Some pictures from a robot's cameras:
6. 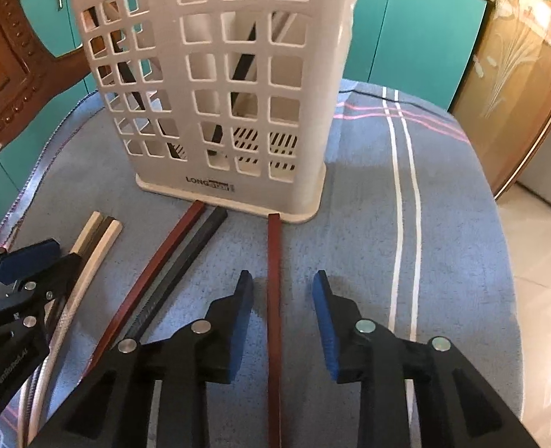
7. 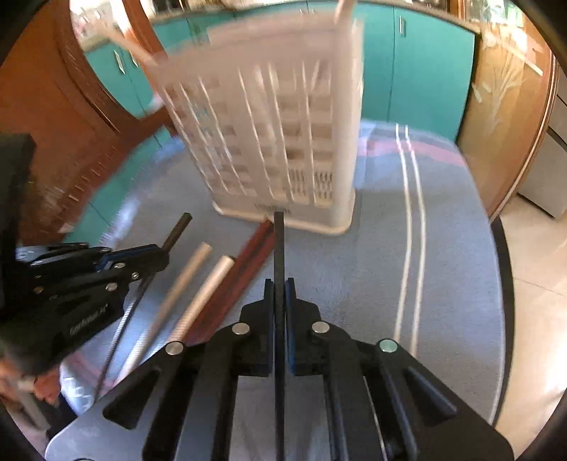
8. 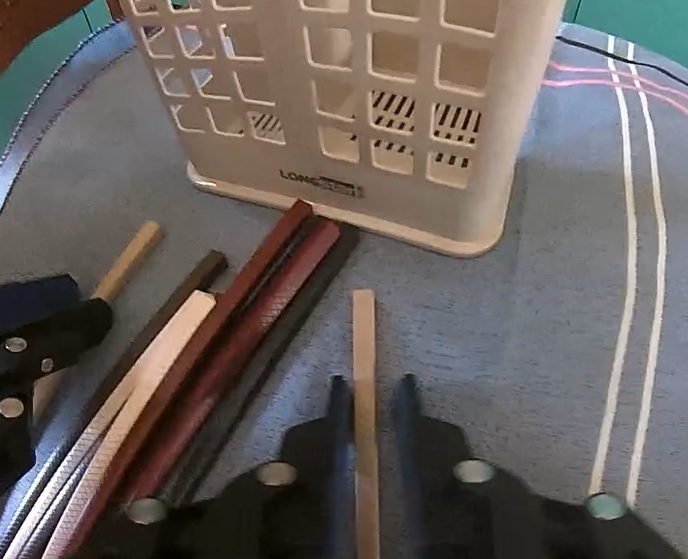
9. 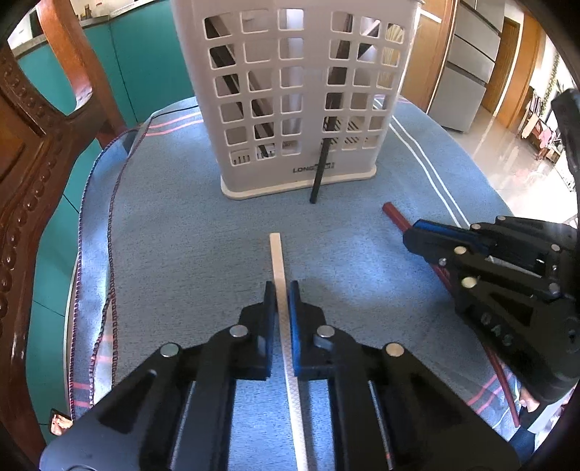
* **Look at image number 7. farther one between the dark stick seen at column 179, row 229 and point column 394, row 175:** Point column 394, row 175
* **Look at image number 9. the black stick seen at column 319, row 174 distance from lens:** 15.5 cm
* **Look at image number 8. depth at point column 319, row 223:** 15.3 cm
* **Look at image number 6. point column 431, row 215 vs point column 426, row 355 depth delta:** 8.2 cm
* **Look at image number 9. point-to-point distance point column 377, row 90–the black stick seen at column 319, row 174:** 7.4 cm
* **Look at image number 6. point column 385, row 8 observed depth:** 67.7 cm
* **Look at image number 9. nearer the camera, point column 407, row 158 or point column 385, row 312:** Point column 385, row 312
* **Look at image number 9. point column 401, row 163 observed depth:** 18.7 cm
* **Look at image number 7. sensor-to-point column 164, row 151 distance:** 27.5 cm
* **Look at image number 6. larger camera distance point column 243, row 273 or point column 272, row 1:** Point column 243, row 273
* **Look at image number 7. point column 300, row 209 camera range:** 16.8 cm
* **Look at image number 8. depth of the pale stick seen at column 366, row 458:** 11.5 cm
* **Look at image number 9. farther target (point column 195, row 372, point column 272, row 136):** Point column 272, row 136
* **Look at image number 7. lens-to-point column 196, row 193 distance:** 22.6 cm
